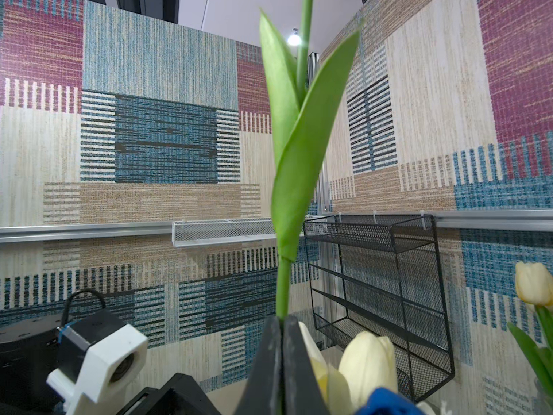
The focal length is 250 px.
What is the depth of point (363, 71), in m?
0.697
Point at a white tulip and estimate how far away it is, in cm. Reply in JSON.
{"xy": [366, 367], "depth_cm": 14.0}
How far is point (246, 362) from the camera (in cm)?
72.7
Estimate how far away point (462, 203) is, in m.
0.489
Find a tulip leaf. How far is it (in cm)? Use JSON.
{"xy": [526, 344], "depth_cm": 28.8}
